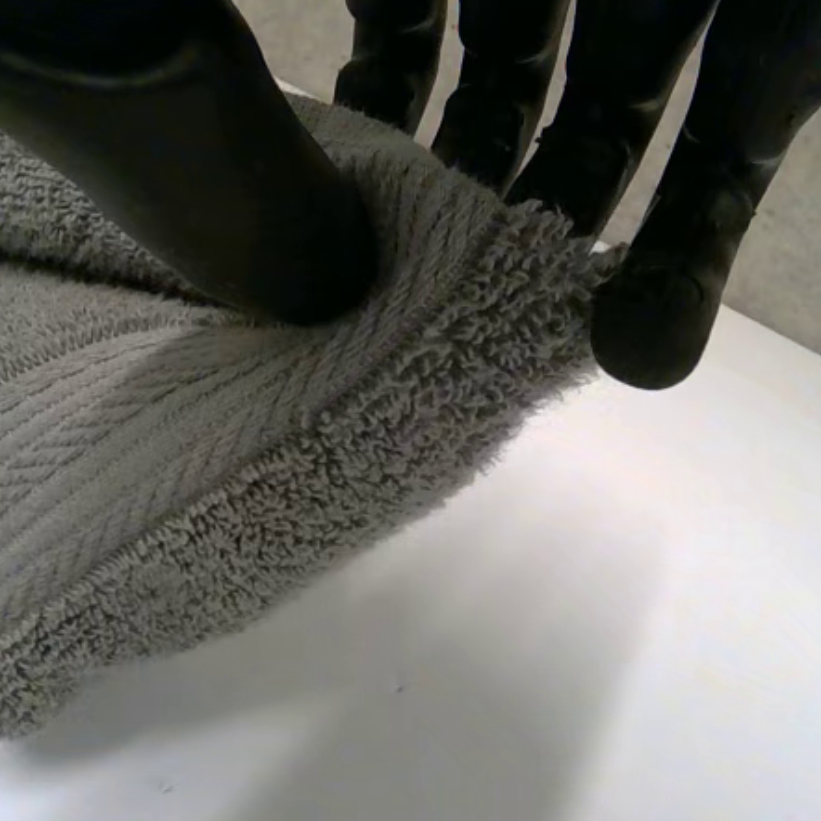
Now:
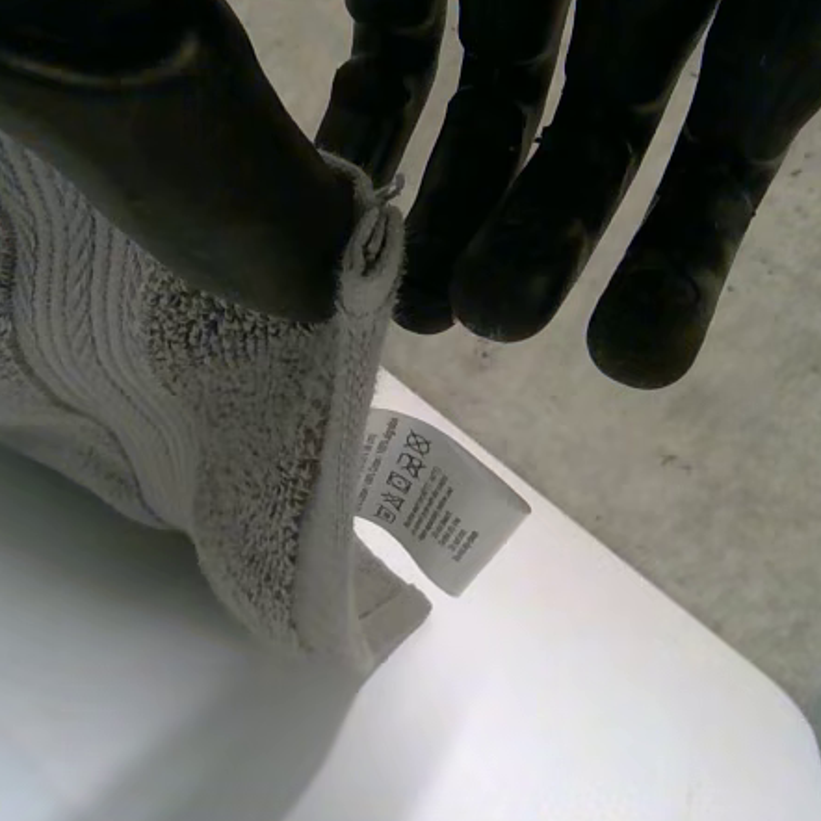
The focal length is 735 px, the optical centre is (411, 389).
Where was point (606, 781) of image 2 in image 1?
out of view
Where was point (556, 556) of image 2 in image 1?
[807, 384]
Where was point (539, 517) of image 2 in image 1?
[774, 348]
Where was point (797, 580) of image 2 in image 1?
out of view
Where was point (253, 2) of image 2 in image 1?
out of view
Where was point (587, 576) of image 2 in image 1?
out of view
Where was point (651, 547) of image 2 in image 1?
out of view
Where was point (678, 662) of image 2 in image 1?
out of view
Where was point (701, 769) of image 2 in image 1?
out of view
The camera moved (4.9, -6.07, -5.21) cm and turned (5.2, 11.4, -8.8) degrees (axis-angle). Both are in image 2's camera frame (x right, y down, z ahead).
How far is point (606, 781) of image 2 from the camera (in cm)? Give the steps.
Match in image 1: out of view, so can't triangulate
Depth by eye ~ 41.9 cm
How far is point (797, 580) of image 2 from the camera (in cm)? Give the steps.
Match in image 1: out of view, so can't triangulate
Depth by eye ~ 65.5 cm
